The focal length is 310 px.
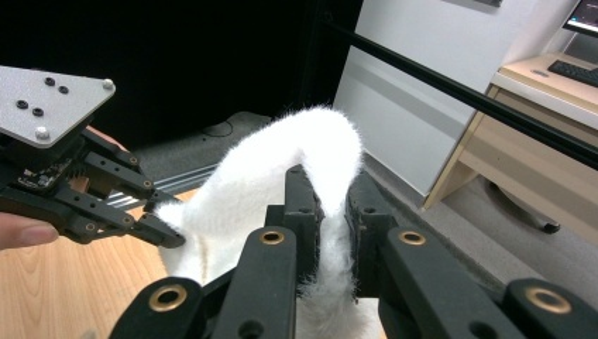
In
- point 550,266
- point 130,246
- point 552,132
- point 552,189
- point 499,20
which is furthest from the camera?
point 550,266

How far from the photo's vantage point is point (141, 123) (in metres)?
1.407

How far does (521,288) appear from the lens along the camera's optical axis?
0.054 m

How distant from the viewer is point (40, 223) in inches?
7.47

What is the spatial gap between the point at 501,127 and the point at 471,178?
2.116ft

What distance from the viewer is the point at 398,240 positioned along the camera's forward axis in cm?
6.9

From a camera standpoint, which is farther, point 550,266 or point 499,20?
point 550,266

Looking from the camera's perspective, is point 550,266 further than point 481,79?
Yes

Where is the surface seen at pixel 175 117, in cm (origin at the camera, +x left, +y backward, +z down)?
(60.1, -149.6, -25.0)

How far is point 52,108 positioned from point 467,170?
67.71 inches

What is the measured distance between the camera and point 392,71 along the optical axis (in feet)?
4.650

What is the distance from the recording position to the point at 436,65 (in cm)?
123.7

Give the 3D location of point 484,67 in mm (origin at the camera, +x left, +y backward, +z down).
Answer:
(-676, -1106, -371)

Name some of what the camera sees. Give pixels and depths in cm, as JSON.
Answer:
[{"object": "fleece", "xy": [332, 233], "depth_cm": 8.8}]

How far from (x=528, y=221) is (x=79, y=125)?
6.387ft

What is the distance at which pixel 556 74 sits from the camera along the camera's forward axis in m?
1.108

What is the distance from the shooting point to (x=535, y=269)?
133.7 centimetres

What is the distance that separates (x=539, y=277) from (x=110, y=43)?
1961 mm
